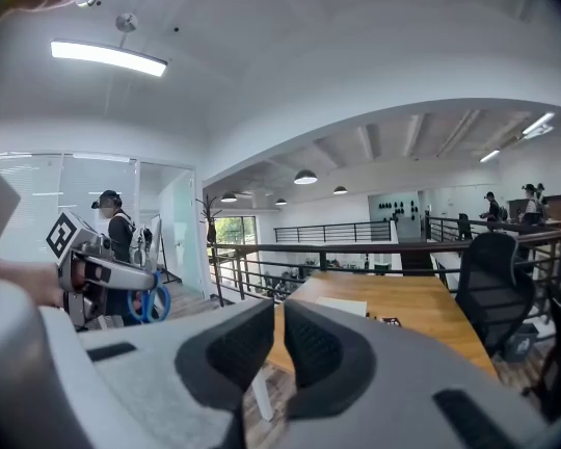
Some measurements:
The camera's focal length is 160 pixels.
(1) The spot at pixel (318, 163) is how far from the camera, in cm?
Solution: 540.3 cm.
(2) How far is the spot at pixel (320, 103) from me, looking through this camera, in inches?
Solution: 54.0 in.
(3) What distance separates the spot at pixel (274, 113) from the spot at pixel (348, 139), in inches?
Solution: 129.2 in.
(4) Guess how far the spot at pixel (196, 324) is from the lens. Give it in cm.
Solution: 6.7 cm.
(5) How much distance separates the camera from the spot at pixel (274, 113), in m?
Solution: 1.714 m.
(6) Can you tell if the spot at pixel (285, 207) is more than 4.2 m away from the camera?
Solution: Yes.
